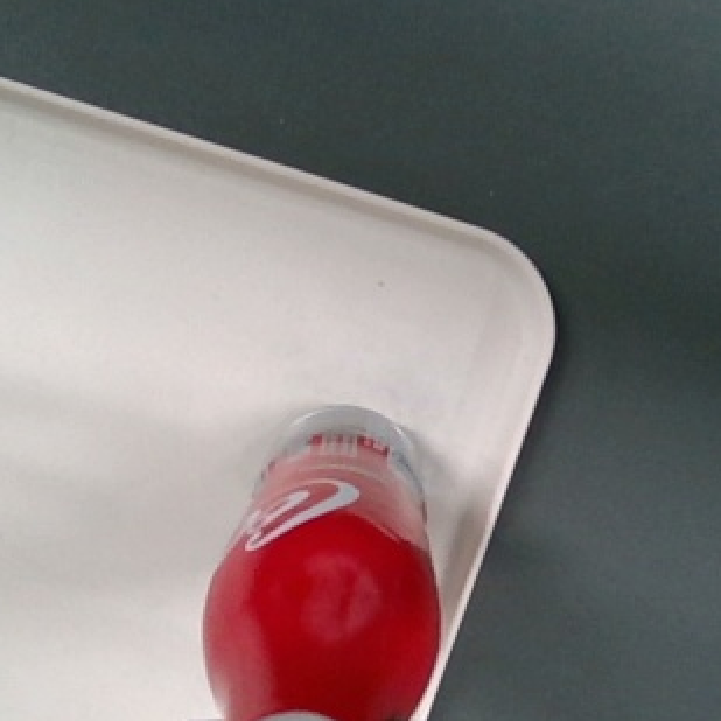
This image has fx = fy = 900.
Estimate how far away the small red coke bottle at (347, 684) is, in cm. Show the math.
Actual size ~ 4.3 cm
Edge pixels: (208, 681), (425, 687)
Apparent size = sqrt((425 - 208)**2 + (687 - 681)**2) = 217 px
Depth = focal length * actual size / apparent size = 900 * 4.3 / 217 = 17.8 cm
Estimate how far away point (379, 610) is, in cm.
17.5
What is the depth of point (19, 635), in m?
0.32
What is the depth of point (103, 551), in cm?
31.9
